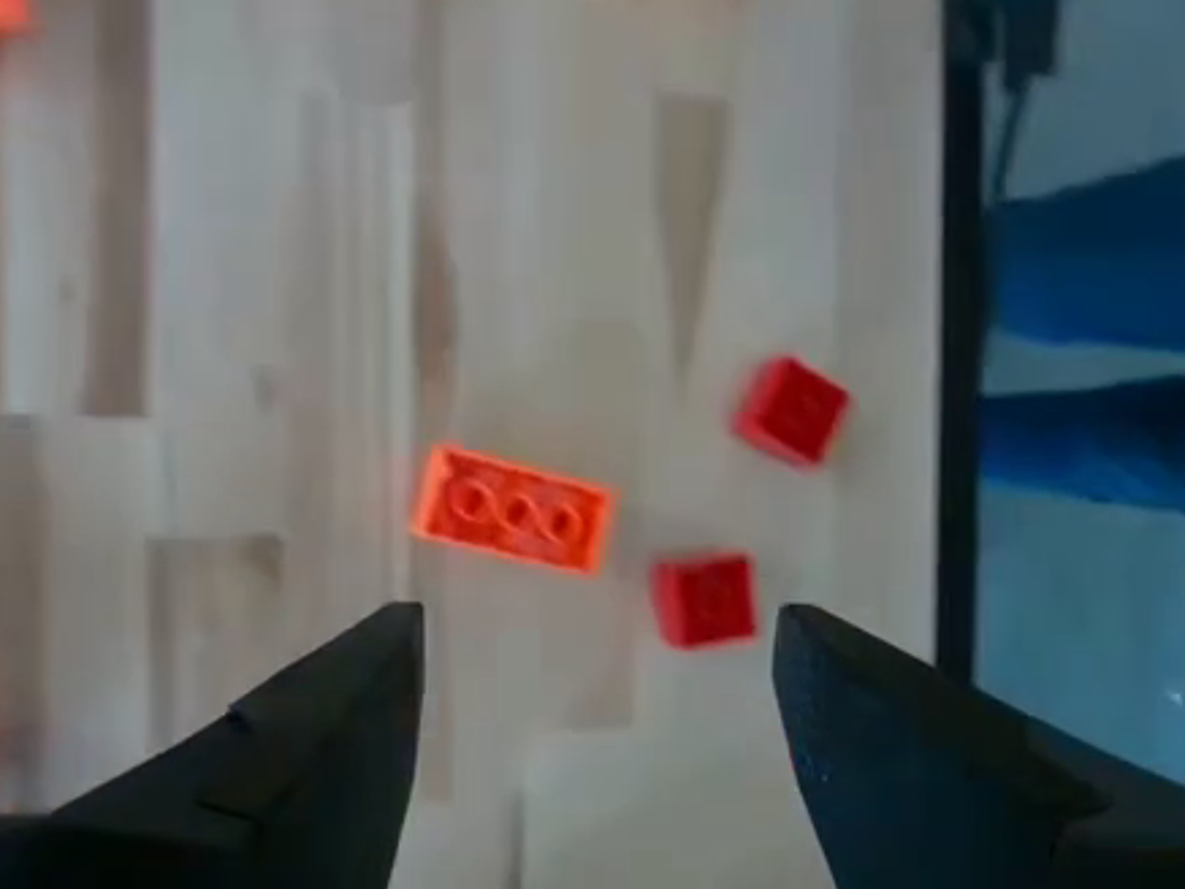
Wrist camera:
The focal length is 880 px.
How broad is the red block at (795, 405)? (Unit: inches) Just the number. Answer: 1.5
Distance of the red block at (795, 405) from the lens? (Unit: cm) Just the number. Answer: 33.6
